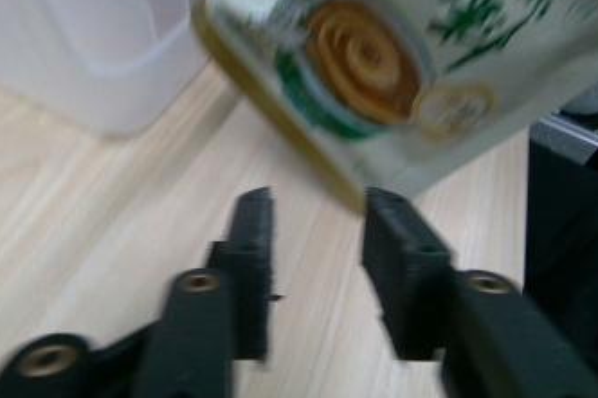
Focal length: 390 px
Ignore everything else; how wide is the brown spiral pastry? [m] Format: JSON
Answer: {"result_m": 0.032}
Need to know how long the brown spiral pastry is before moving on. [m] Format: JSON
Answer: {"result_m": 0.055}
